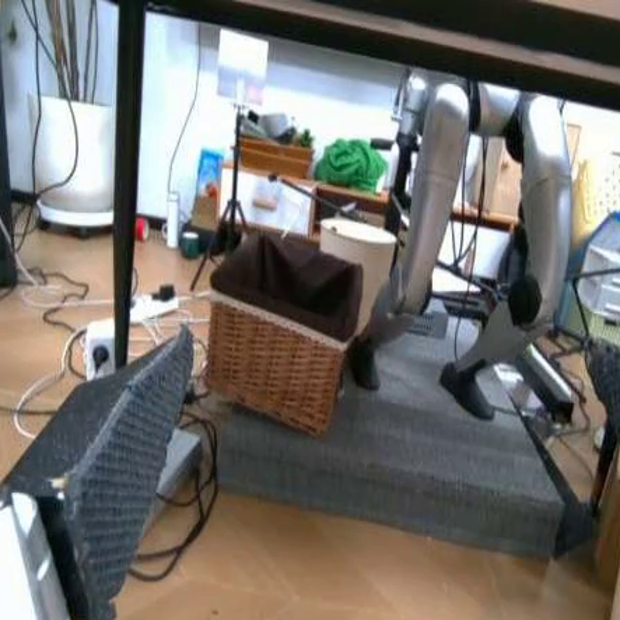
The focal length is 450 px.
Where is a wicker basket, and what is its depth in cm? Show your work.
Location: (277, 367)
Edge pixels: (210, 341), (336, 391)
Size in pixels = sqrt((336 - 210)^2 + (391 - 341)^2) = 136 px
Actual size ≈ 28.8 cm
Distance = focal length * actual size / size in pixels = 450 * 28.8 / 136 = 95.3 cm
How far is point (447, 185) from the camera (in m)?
0.979
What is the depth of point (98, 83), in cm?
242.6
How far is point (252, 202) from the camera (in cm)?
226.2
